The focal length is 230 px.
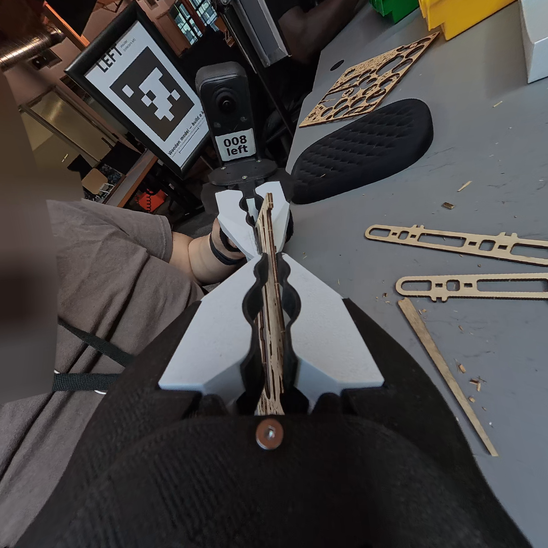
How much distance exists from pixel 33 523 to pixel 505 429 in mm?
183

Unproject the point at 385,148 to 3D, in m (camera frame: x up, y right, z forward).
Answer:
(0.140, 0.125, 0.257)

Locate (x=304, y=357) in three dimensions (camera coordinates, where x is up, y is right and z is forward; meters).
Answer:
(-0.026, 0.010, 0.071)

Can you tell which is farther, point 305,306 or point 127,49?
point 127,49

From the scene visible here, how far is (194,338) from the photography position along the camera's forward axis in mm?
78

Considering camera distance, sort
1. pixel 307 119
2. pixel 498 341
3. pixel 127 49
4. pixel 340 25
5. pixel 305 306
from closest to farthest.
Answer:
pixel 305 306, pixel 498 341, pixel 307 119, pixel 127 49, pixel 340 25

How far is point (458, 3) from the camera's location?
29.4cm

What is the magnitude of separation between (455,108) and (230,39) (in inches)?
194.05

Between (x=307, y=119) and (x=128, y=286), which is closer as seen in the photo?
(x=128, y=286)

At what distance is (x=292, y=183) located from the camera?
220mm

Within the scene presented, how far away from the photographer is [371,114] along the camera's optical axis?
308 mm

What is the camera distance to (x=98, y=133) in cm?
474.4

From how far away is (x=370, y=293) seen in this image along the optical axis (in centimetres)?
20.0

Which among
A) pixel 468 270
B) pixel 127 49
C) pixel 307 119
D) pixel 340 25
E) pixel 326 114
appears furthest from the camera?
pixel 340 25

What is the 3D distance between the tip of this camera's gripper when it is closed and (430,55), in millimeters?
421

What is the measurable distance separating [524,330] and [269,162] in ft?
0.797

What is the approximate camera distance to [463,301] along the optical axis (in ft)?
0.517

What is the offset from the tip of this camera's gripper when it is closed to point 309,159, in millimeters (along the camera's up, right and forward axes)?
(159, 55, 193)

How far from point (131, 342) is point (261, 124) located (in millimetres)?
1053

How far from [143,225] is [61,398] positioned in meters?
0.260

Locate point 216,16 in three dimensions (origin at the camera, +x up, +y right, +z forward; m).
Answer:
(5.203, -1.169, 4.649)

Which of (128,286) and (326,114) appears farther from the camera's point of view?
(326,114)

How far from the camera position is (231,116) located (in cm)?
21.6

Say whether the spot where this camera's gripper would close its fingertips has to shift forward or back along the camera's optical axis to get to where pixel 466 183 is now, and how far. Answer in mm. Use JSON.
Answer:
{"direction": "forward", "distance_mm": 48}

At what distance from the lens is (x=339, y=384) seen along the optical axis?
0.064 metres

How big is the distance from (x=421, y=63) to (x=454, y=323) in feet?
1.319

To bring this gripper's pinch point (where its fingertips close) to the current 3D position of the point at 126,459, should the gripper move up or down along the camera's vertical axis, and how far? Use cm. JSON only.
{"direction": "down", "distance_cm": 5.1}
